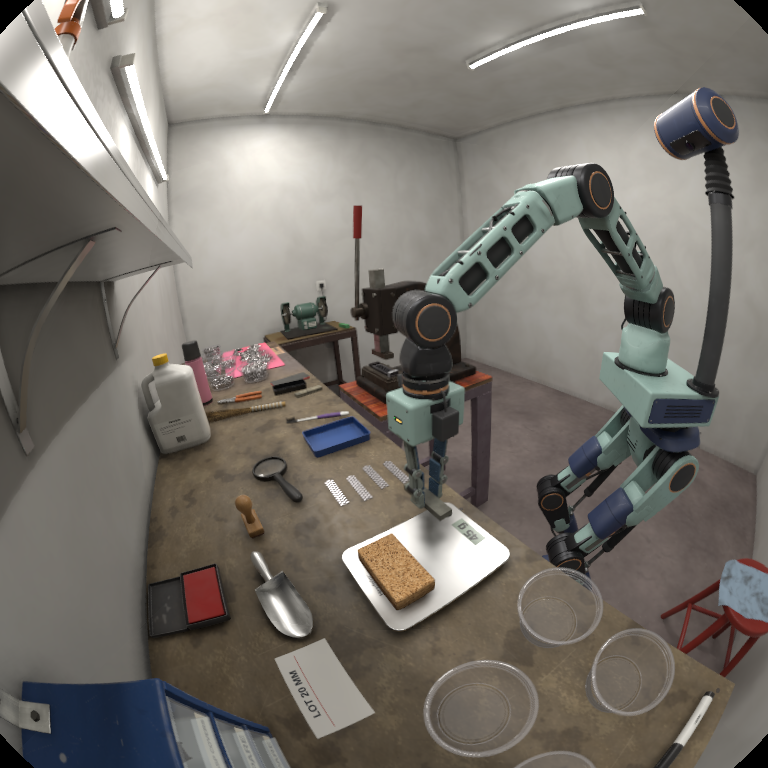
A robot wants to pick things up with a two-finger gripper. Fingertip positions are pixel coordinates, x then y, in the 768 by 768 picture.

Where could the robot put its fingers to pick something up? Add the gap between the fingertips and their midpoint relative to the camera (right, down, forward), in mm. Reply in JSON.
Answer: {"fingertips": [[255, 607], [299, 584]], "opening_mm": 78, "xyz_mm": [-156, 313, 370]}

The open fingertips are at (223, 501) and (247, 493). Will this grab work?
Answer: No

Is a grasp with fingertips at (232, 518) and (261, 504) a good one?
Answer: Yes

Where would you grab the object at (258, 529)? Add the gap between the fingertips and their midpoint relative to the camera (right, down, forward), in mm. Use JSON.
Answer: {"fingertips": [[234, 515], [258, 505]], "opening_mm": 50, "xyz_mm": [-246, 226, 493]}

